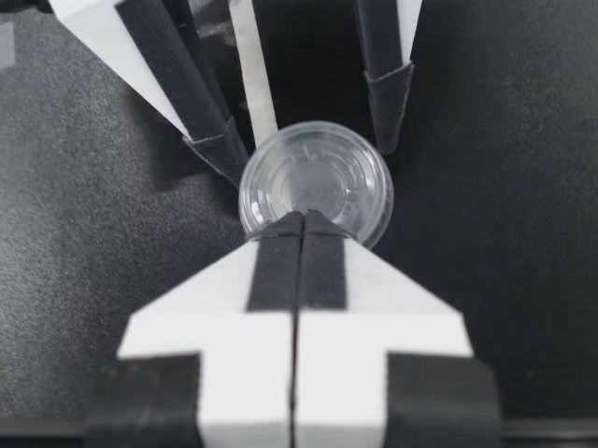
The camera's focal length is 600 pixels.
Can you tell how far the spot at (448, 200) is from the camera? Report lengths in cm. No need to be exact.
20
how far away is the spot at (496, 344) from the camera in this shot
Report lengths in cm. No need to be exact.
19
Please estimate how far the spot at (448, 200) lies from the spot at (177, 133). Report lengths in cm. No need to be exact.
10
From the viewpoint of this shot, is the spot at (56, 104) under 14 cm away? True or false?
false
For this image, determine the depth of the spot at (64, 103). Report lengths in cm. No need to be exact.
24
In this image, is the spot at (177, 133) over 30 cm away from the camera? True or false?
false
